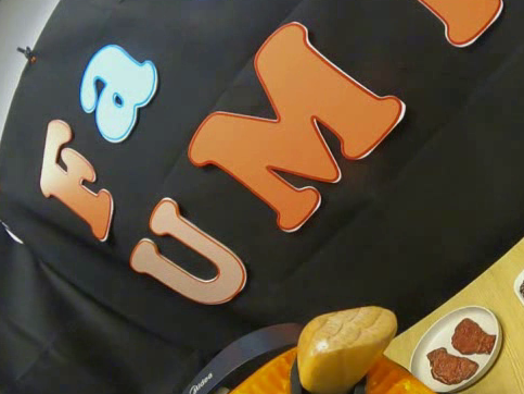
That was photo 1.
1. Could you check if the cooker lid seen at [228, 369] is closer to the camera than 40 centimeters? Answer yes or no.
Yes.
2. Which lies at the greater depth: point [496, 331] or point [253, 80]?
Point [253, 80] is further away.
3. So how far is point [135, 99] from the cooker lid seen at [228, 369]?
69.2 centimeters or so.
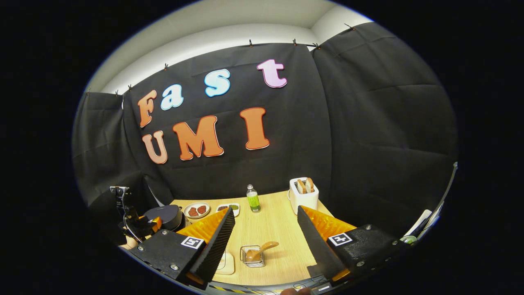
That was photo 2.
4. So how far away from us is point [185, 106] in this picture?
The depth is 78.4 centimeters.
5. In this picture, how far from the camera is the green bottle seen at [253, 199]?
It's 67.0 centimeters away.
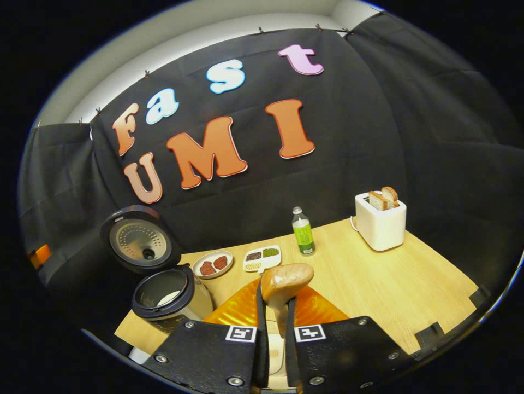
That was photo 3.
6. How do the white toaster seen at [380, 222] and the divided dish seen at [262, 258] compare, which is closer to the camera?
The white toaster, I think.
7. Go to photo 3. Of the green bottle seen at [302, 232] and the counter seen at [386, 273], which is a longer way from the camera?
Farther: the green bottle
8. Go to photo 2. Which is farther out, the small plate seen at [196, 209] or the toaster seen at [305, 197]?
I'd go with the small plate.
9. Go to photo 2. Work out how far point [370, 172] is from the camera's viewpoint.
That's 57.7 centimeters.
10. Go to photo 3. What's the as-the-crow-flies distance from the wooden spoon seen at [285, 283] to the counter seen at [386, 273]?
Straight line: 44.8 centimeters.
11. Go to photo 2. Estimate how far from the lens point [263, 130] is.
That's 85.1 centimeters.
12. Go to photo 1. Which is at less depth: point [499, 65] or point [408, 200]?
Point [499, 65] is in front.
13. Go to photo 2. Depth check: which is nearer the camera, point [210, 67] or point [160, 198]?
Point [210, 67] is closer.
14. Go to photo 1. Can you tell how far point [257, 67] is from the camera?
I'd say 62.6 centimeters.
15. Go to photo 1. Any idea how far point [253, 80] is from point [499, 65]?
47.4 centimeters
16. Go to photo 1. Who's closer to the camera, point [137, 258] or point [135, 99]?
point [135, 99]
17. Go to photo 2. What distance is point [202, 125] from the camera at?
That's 81.9 centimeters.
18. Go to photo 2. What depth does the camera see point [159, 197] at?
102.4 centimeters, roughly.
